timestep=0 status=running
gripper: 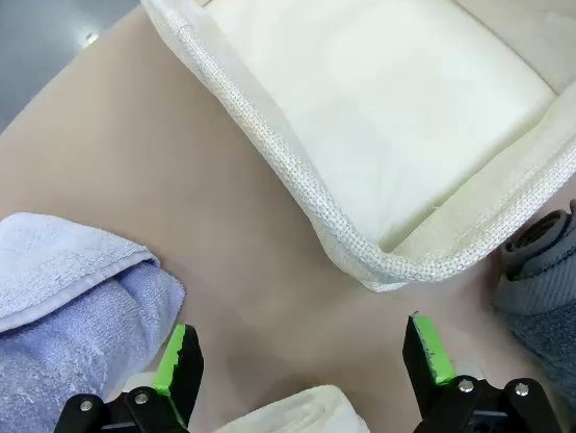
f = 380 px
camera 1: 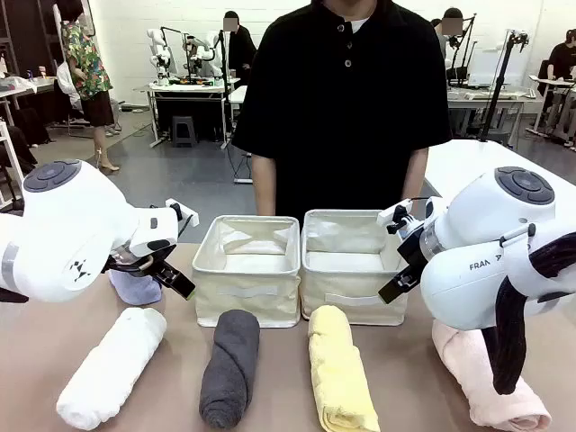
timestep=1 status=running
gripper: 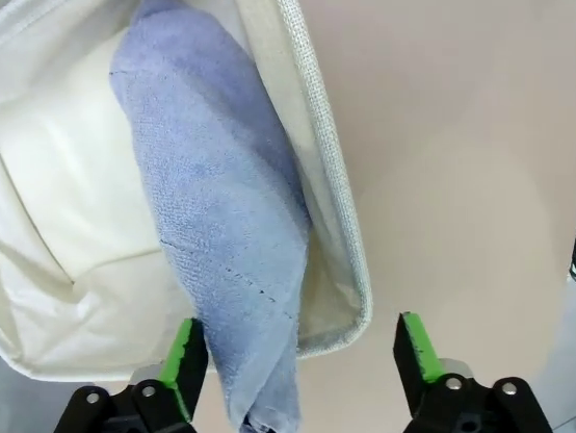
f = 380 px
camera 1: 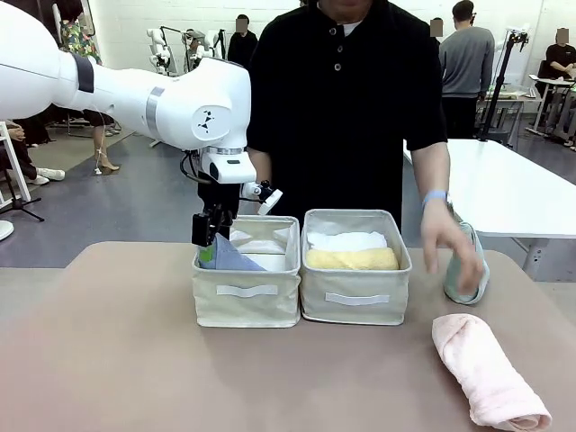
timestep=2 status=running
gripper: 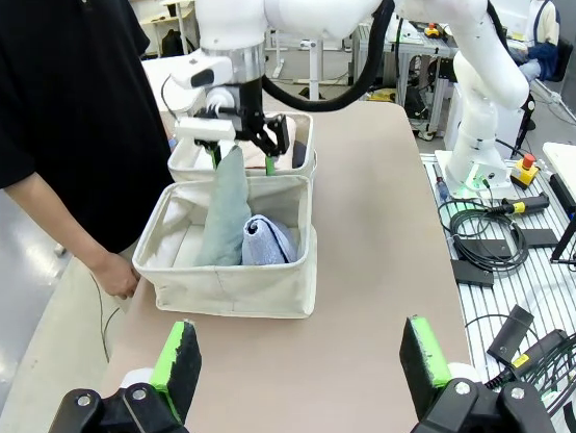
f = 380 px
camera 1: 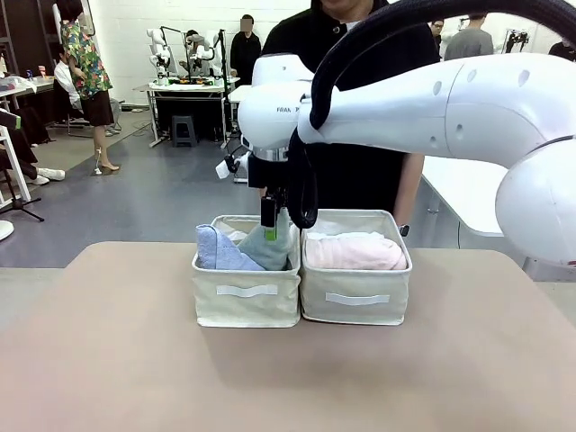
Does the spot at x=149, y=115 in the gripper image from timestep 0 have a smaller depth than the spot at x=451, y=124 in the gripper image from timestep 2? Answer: Yep.
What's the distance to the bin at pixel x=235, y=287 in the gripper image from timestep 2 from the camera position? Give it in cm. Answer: 55.8cm.
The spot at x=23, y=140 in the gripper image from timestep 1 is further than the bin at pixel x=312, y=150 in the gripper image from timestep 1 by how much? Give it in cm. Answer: 9.9cm.
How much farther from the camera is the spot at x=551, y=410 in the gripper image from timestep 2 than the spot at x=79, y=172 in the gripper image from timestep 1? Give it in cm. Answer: 12.3cm.
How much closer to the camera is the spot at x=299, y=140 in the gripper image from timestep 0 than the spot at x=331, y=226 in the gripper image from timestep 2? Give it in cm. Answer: 51.5cm.
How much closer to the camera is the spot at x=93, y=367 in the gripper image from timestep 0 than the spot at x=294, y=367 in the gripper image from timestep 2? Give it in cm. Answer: 39.6cm.
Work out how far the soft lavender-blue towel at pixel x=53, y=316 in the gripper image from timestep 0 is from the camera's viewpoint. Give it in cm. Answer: 14.8cm.
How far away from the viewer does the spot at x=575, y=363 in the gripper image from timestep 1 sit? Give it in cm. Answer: 201.4cm.
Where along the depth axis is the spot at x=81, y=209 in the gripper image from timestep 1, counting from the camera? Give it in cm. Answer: 28.9cm.
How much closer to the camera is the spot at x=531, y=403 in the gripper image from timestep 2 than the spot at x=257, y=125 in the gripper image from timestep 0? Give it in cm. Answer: 4.0cm.
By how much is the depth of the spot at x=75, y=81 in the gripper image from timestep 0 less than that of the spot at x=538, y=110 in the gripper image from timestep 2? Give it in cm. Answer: 278.4cm.
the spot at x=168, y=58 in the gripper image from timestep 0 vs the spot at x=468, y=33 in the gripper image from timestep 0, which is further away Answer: The spot at x=168, y=58 in the gripper image from timestep 0.
